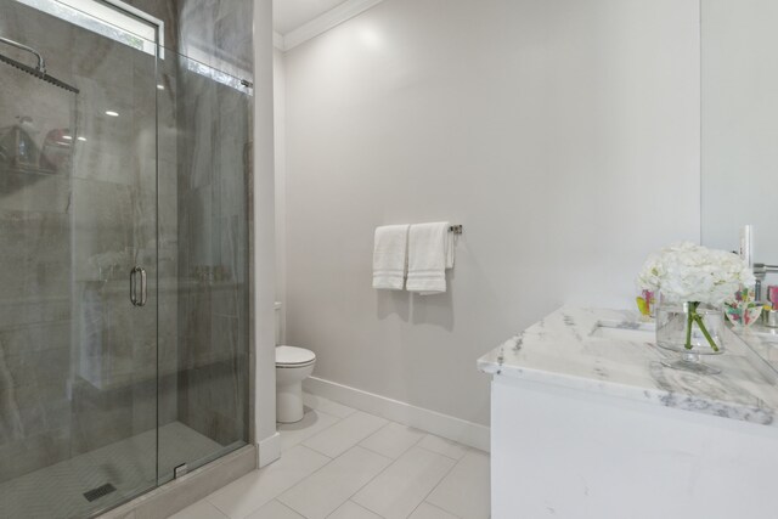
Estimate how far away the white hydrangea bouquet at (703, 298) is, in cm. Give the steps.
Edge pixels: (639, 282), (754, 282)
Actual size ≈ 26.0 cm
Apparent size = 754 - 639 = 115 px
Focal length ≈ 360 px
Distance from the camera = focal length * actual size / apparent size = 360 * 26.0 / 115 = 81.4 cm
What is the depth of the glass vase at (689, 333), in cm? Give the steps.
Edge pixels: (690, 301), (690, 372)
Actual size ≈ 16.2 cm
Apparent size = 372 - 301 = 71 px
Distance from the camera = focal length * actual size / apparent size = 360 * 16.2 / 71 = 82.1 cm
